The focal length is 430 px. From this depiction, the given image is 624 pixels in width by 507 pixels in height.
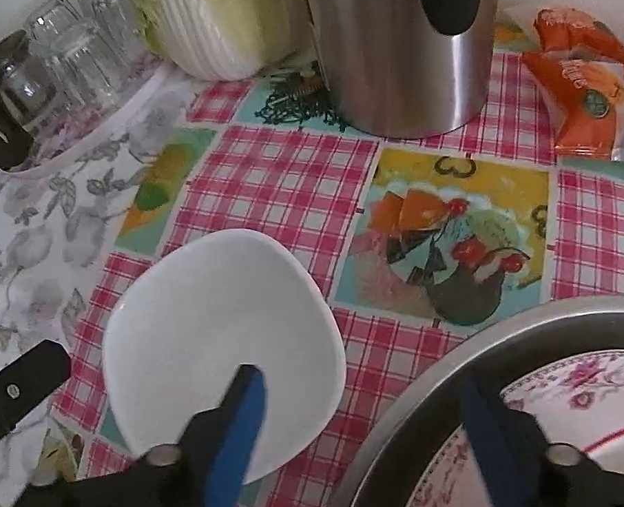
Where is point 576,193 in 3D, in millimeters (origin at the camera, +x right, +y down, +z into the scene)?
(166, -40, 227)

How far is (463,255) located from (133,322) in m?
0.179

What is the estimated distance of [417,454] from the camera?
0.141 meters

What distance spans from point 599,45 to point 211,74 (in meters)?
0.304

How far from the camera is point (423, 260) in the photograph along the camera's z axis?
23.1 cm

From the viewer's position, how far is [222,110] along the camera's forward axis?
1.080 feet

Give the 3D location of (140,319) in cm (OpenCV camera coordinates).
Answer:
(-8.5, 3.2, 19.5)

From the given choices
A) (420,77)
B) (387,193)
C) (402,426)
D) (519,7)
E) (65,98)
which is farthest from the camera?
(65,98)

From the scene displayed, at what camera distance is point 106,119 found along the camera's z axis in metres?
0.355

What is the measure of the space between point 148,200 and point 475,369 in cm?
25.4

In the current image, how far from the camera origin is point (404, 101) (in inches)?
9.85

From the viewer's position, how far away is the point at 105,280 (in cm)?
27.8

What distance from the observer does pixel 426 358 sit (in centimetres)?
20.9

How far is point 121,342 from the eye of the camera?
7.34 inches

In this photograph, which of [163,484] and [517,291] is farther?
[517,291]

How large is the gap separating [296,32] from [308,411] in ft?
0.898

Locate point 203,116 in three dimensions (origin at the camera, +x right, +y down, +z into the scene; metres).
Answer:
(-0.092, -0.114, 0.331)

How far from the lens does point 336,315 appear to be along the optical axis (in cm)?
23.0

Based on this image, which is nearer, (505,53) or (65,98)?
(505,53)

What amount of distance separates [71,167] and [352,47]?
0.921 ft

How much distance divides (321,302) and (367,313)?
63 millimetres

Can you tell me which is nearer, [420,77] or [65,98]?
[420,77]

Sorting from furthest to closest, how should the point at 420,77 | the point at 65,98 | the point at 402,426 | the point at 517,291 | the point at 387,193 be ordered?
1. the point at 65,98
2. the point at 387,193
3. the point at 420,77
4. the point at 517,291
5. the point at 402,426
